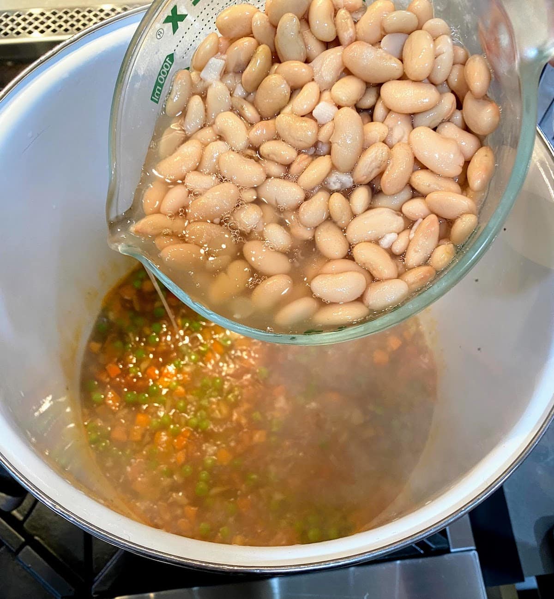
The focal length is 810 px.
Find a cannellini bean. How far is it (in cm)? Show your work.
Location: (346, 140)
Edges: (341, 171), (351, 108)
Size in pixels = √((351 − 341)² + (171 − 108)²) = 64 px
Actual size ≈ 1.8 cm
Distance from the camera = focal length × actual size ÷ size in pixels = 810 × 1.8 ÷ 64 = 22.8 cm
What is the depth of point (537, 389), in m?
0.247
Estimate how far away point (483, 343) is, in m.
0.289
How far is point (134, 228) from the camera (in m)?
0.237
